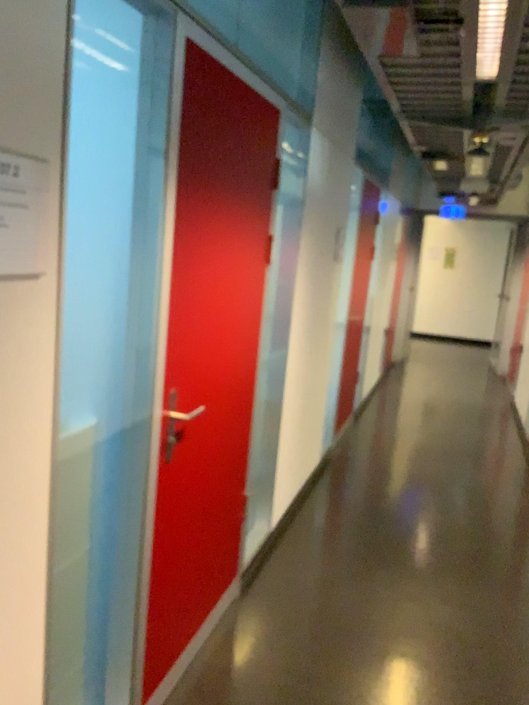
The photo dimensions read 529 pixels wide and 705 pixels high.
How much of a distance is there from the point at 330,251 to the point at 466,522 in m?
1.85

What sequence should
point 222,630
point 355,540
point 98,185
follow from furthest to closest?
point 355,540 > point 222,630 > point 98,185

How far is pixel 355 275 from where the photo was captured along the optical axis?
492 cm

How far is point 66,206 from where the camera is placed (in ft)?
4.62

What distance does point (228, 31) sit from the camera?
297cm

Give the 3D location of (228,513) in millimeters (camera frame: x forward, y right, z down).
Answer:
(2694, -150, 667)

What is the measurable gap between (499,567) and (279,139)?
96.6 inches

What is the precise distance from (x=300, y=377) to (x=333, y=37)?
177cm

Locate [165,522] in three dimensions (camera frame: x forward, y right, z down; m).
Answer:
(2.06, -0.32, 0.54)

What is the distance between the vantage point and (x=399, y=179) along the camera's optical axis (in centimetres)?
501

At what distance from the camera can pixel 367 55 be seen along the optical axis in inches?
87.2

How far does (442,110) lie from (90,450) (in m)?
2.49

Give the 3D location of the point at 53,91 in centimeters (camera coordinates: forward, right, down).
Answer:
(121, -39, -49)

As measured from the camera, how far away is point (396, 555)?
11.4 ft

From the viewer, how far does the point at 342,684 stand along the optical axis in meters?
2.41

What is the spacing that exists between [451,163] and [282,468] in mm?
2493

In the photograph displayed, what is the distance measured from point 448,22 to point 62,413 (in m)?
1.59

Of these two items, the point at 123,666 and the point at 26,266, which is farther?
the point at 123,666

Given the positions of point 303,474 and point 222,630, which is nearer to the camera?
point 222,630

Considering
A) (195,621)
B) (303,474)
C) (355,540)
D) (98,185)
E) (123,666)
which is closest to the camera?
(98,185)

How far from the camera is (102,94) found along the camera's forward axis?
1570 mm

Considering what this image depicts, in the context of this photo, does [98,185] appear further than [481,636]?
No

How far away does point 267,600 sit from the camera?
2909 mm
